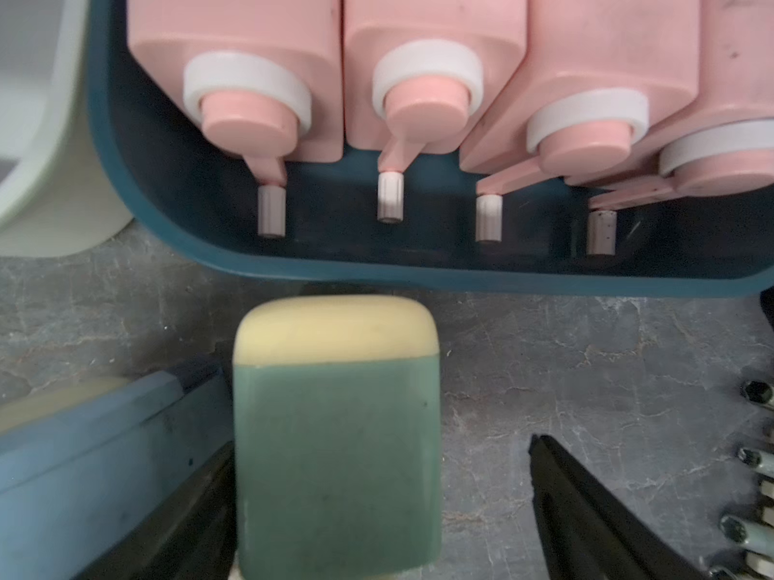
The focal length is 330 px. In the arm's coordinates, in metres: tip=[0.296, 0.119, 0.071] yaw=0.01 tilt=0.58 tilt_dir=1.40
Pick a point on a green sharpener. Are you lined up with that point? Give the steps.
Green sharpener: at (337, 436)
Where the gripper would land: (389, 466)
Error right in the image ≈ -0.015 m
Error up in the image ≈ 0.013 m
Image right, in the arm's axes = (cos(yaw), sin(yaw)) = (cos(0.01), sin(0.01)) = (1.000, 0.010)
Image up, in the arm's axes = (-sin(yaw), cos(yaw)) = (-0.010, 1.000)
Move = error right × image right + error up × image up = -0.015 × (1.000, 0.010) + 0.013 × (-0.010, 1.000) = (-0.015, 0.013) m
New position = tip + move = (0.296, 0.119) + (-0.015, 0.013) = (0.281, 0.132) m
Length of the move = √((-0.015)² + 0.013²) = 0.01985 m
Lined up (within 0.02 m)? 0.01985 < 0.02, so yes
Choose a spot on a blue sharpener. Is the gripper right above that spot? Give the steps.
Blue sharpener: at (56, 461)
Where the gripper would land: (389, 466)
Error right in the image ≈ -0.075 m
Error up in the image ≈ 0.011 m
Image right, in the arm's axes = (cos(yaw), sin(yaw)) = (cos(0.01), sin(0.01)) = (1.000, 0.010)
Image up, in the arm's axes = (-sin(yaw), cos(yaw)) = (-0.010, 1.000)
Move = error right × image right + error up × image up = -0.075 × (1.000, 0.010) + 0.011 × (-0.010, 1.000) = (-0.075, 0.010) m
New position = tip + move = (0.296, 0.119) + (-0.075, 0.010) = (0.221, 0.129) m
Length of the move = √((-0.075)² + 0.010²) = 0.076 m
Lined up (within 0.02 m)? 0.076 ≥ 0.02, so no
